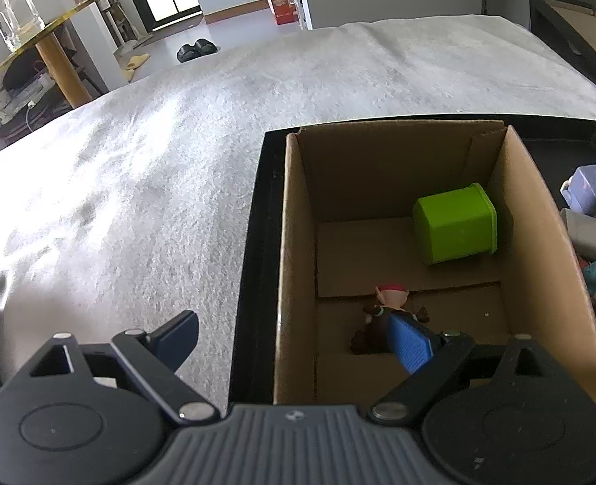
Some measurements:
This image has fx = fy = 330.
Is point (132,71) less than 1000 millimeters from the camera? Reply YES or NO.
NO

What's the camera's distance to point (232,4)? In mm, please.
I'd say 1959 millimeters.

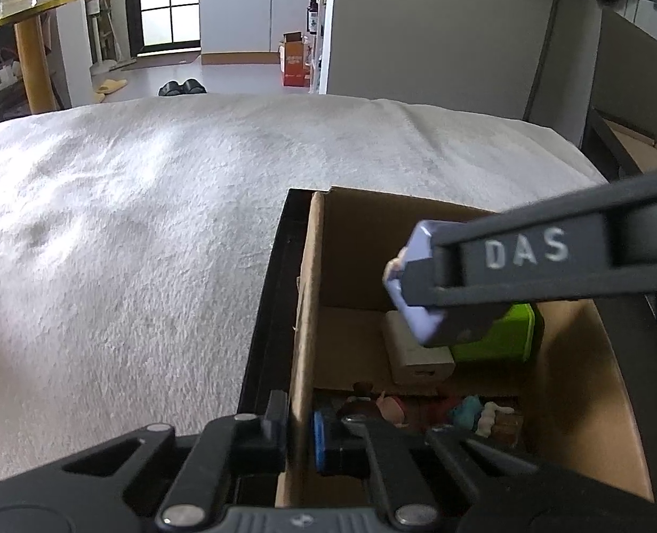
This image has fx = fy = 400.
Is point (122,3) less than 1200 millimeters from the camera? Reply YES or NO.
NO

What's the camera's distance to point (164,208)? In mm, please.
I'd say 348 millimeters.

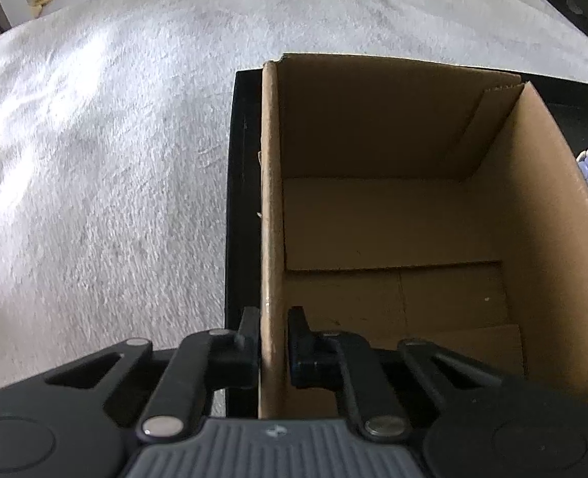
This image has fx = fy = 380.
Is point (562,199) less than 400 millimeters from the camera? Reply YES or NO.
YES

What's the camera's distance to point (330,238)? In mm, please.
I'd say 215 millimeters.

